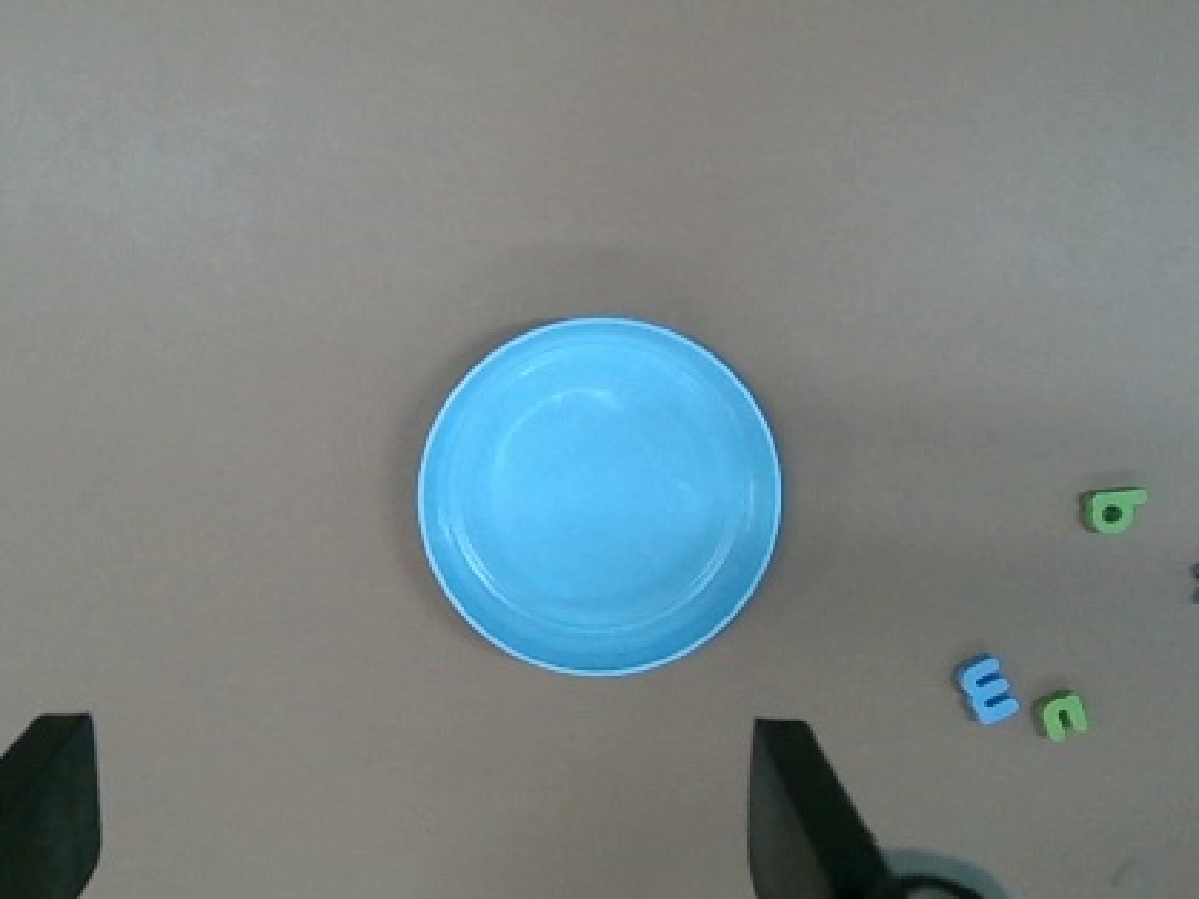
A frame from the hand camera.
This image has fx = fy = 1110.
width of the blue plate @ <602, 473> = 20.0 centimeters.
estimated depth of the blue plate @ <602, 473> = 62.7 centimeters.
